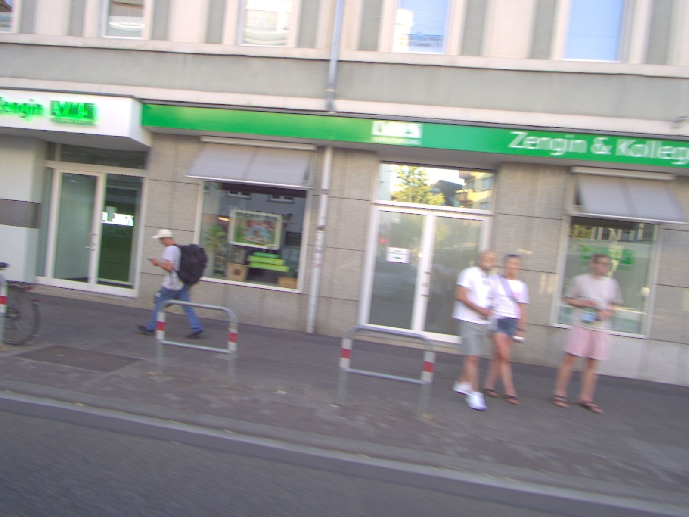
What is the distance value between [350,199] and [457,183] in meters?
1.95

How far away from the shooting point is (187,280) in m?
6.23

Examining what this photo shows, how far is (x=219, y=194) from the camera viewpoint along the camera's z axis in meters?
8.75

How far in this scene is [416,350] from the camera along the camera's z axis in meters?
7.16

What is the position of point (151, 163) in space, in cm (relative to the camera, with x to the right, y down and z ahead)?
(-369, -175, 807)

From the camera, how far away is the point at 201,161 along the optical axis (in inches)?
297

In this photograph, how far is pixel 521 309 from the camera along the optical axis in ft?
17.6

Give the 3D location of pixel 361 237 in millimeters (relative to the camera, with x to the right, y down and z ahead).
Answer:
(295, -351, 7587)

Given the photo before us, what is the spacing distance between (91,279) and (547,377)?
8.66 meters

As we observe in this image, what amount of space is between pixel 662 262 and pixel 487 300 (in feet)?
12.8

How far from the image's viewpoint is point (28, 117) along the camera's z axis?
302 inches

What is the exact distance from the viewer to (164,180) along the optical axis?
806 cm

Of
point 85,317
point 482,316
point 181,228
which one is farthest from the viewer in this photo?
point 181,228

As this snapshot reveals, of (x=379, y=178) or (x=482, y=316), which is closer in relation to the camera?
(x=482, y=316)

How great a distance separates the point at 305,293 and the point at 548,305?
4.16m

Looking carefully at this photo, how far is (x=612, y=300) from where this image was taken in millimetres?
5248

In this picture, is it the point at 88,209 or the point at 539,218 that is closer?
the point at 539,218

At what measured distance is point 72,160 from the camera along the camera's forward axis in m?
9.50

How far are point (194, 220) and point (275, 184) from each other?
6.36ft

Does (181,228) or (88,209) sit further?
(88,209)

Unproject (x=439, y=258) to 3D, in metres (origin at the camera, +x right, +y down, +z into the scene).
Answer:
(1.73, 0.00, 7.79)

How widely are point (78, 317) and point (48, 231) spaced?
3.30 metres

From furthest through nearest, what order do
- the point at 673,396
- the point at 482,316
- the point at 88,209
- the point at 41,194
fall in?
1. the point at 88,209
2. the point at 41,194
3. the point at 673,396
4. the point at 482,316
